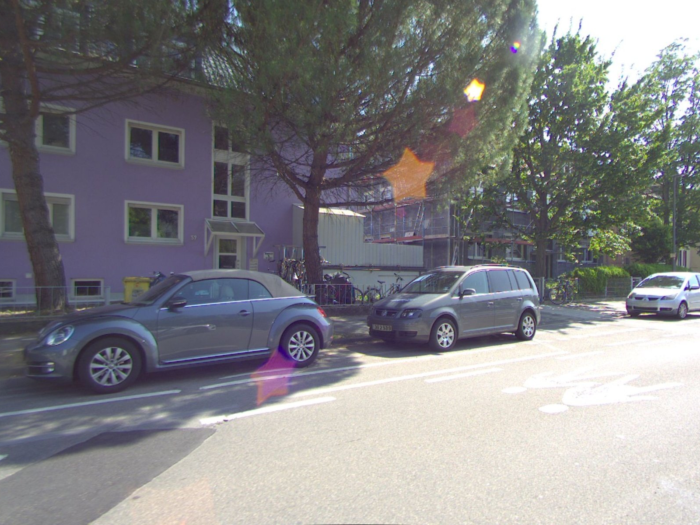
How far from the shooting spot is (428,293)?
8.22 meters

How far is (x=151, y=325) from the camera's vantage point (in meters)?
5.54

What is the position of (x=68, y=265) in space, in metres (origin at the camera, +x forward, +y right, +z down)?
(14.22, -9.14, 0.10)

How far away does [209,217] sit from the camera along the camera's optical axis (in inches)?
650

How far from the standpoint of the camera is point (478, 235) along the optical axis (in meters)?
21.6

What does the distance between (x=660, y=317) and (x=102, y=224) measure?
18027 millimetres

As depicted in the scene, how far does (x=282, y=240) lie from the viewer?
59.7 feet

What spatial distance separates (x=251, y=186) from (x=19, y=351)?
444 inches

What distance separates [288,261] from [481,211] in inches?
396

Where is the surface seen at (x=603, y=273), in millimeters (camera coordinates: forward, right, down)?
(20991, 12564, 504)

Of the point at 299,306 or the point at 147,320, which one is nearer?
the point at 147,320

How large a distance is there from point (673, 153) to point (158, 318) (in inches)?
1414

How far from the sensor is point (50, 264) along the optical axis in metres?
10.4

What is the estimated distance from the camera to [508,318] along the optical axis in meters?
9.40

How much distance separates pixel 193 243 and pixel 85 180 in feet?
12.8

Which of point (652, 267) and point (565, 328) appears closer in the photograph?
point (565, 328)

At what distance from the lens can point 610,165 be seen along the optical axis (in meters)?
17.1

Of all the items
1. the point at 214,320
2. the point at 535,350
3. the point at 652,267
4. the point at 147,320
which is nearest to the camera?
the point at 147,320

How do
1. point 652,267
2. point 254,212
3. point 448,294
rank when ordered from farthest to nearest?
1. point 652,267
2. point 254,212
3. point 448,294

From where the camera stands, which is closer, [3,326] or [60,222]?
[3,326]

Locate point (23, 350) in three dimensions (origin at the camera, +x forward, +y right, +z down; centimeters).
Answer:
(721, -535, 140)

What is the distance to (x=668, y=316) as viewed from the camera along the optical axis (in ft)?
42.6

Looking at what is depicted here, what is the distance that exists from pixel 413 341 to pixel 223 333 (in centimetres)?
400
